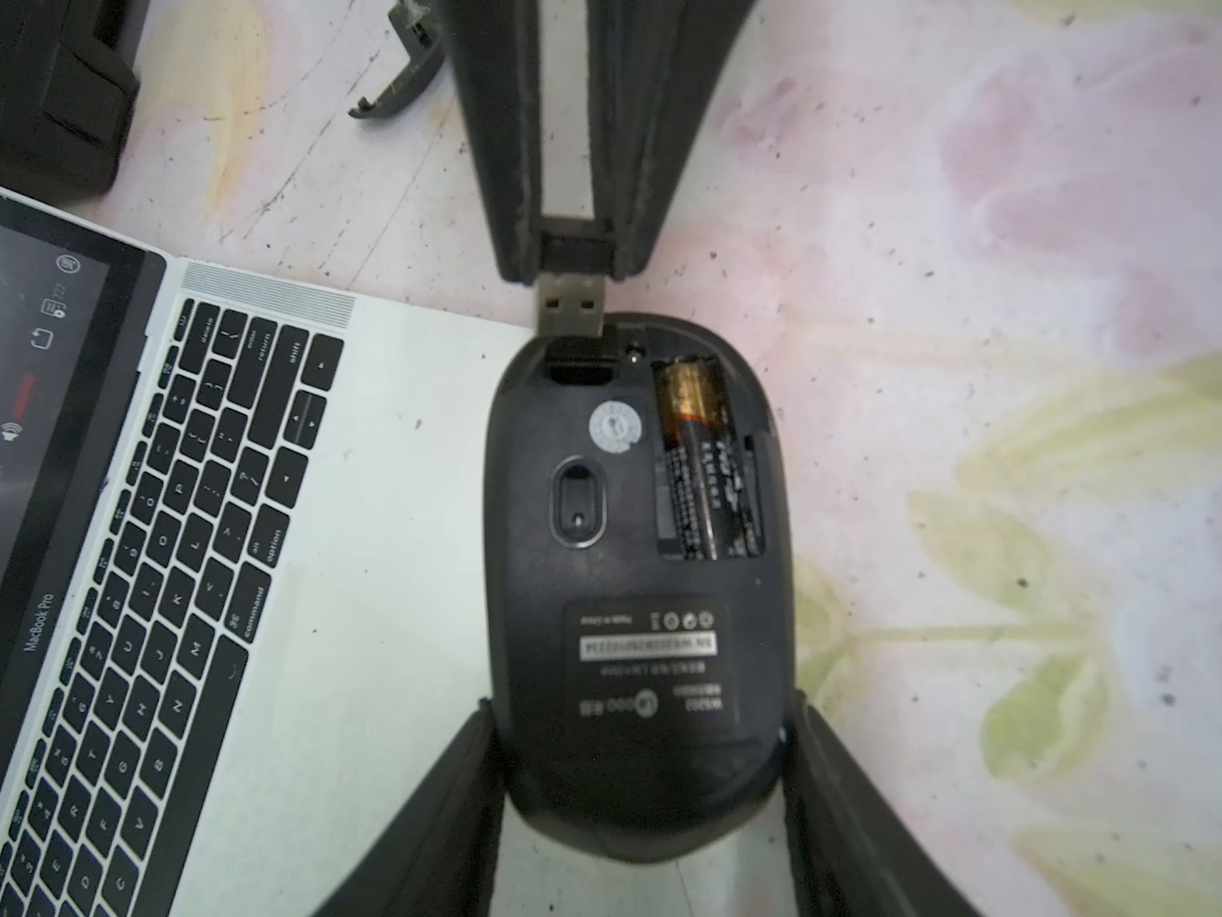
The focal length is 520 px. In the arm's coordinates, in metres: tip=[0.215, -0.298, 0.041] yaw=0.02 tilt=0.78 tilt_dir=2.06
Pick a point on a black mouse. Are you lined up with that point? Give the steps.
Black mouse: at (632, 636)
Going straight down, the gripper lands at: (641, 737)
Offset right in the image ≈ 0.004 m
Offset up in the image ≈ 0.018 m
Image right, in the arm's axes = (cos(yaw), sin(yaw)) = (cos(0.02), sin(0.02)) = (1.000, 0.020)
Image up, in the arm's axes = (-sin(yaw), cos(yaw)) = (-0.020, 1.000)
Move = offset right · image right + offset up · image up = 0.004 · (1.000, 0.020) + 0.018 · (-0.020, 1.000) = (0.004, 0.018) m
Goal = tip + move = (0.215, -0.298) + (0.004, 0.018) = (0.219, -0.280) m
Length of the move = √(0.004² + 0.018²) = 0.018 m
Lined up (within 0.02 m)? 0.018 < 0.02, so yes
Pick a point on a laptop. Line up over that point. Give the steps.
Laptop: at (394, 516)
Going straight down, the gripper lands at: (641, 737)
Offset right in the image ≈ -0.086 m
Offset up in the image ≈ 0.042 m
Image right, in the arm's axes = (cos(yaw), sin(yaw)) = (cos(0.02), sin(0.02)) = (1.000, 0.020)
Image up, in the arm's axes = (-sin(yaw), cos(yaw)) = (-0.020, 1.000)
Move = offset right · image right + offset up · image up = -0.086 · (1.000, 0.020) + 0.042 · (-0.020, 1.000) = (-0.087, 0.040) m
Goal = tip + move = (0.215, -0.298) + (-0.087, 0.040) = (0.128, -0.258) m
Length of the move = √((-0.087)² + 0.040²) = 0.096 m
Already lined up (within 0.02 m)? 0.096 ≥ 0.02, so no
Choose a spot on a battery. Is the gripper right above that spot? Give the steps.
Battery: at (699, 461)
Going straight down, the gripper lands at: (641, 737)
Offset right in the image ≈ 0.014 m
Offset up in the image ≈ 0.046 m
Image right, in the arm's axes = (cos(yaw), sin(yaw)) = (cos(0.02), sin(0.02)) = (1.000, 0.020)
Image up, in the arm's axes = (-sin(yaw), cos(yaw)) = (-0.020, 1.000)
Move = offset right · image right + offset up · image up = 0.014 · (1.000, 0.020) + 0.046 · (-0.020, 1.000) = (0.013, 0.046) m
Goal = tip + move = (0.215, -0.298) + (0.013, 0.046) = (0.228, -0.252) m
Length of the move = √(0.013² + 0.046²) = 0.048 m
Lined up (within 0.02 m)? 0.048 ≥ 0.02, so no
